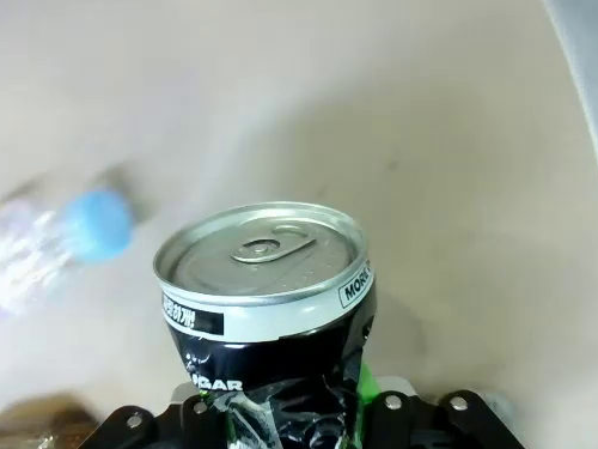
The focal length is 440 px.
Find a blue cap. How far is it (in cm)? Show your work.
Position in the image: (97, 219)
Opposite edges: (90, 191), (107, 259)
Size in the image = sqrt((107 - 90)^2 + (259 - 191)^2) = 70 px
True size: about 3.1 cm
Depth = focal length * true size / size in the image = 440 * 3.1 / 70 = 19.5 cm
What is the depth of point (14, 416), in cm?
32.9
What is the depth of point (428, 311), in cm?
21.4
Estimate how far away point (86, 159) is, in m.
0.204
